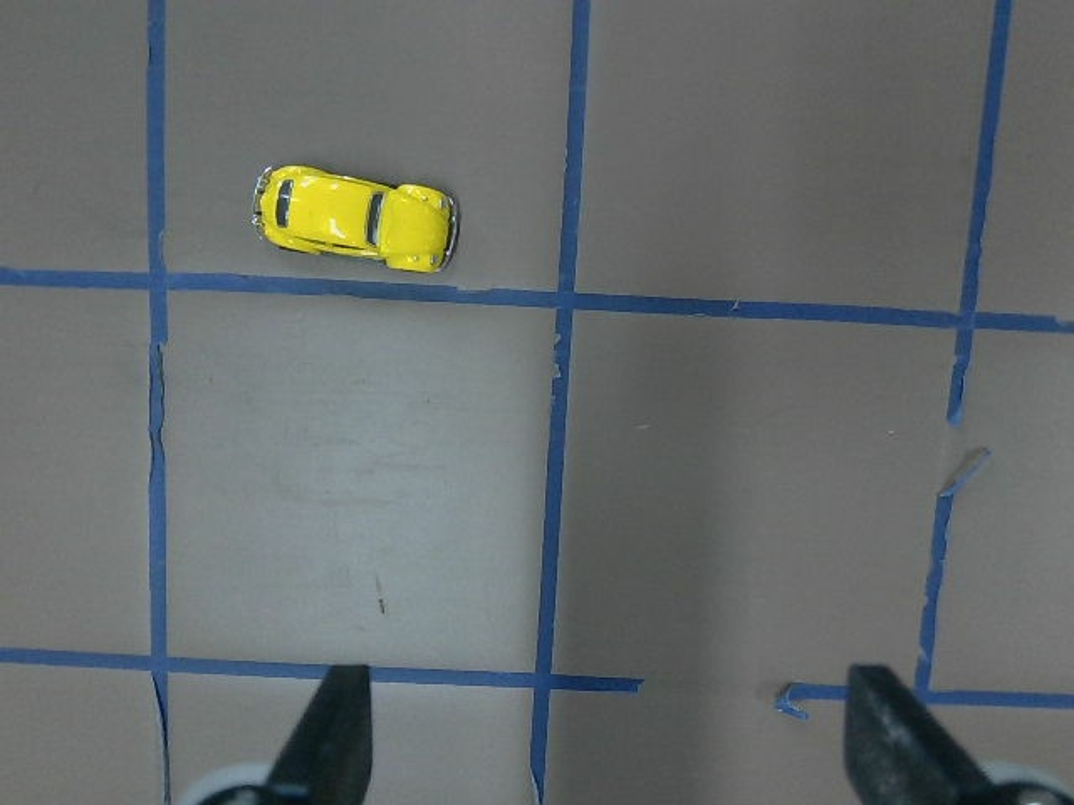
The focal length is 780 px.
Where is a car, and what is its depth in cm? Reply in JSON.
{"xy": [311, 210], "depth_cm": 41.8}
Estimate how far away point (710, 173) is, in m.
0.45
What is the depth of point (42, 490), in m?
0.47
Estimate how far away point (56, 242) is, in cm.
45.4
